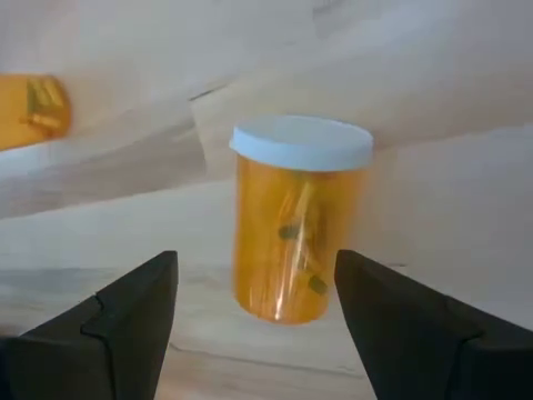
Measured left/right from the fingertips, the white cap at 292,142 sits one centimetre to the right.
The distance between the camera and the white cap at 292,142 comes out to eleven centimetres.
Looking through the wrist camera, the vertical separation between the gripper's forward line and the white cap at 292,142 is three centimetres up.
